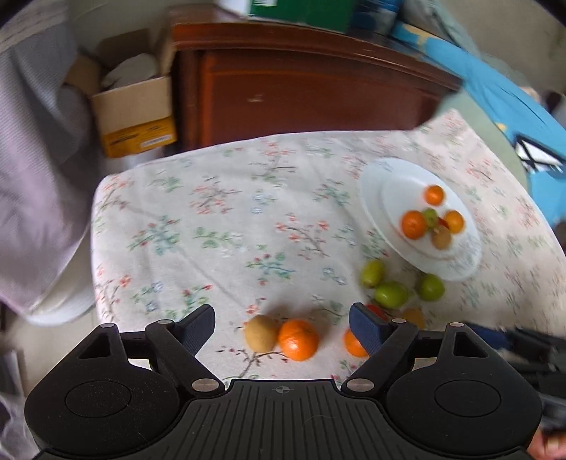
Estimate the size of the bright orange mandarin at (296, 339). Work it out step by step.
Physical size ≈ 3.0 cm
Edge pixels: (278, 335), (318, 345)
Size in pixels = sqrt((318 - 278)^2 + (345 - 335)^2) = 41 px
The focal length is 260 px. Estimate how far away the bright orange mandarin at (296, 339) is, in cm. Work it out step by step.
Distance from the camera = focal length * physical size / size in pixels = 260 * 3.0 / 41 = 19.0 cm
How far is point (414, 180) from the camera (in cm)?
35.9
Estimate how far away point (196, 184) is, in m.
0.278
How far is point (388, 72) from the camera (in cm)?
30.2
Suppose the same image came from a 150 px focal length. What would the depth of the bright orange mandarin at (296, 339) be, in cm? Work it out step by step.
Distance from the camera = focal length * physical size / size in pixels = 150 * 3.0 / 41 = 11.0 cm
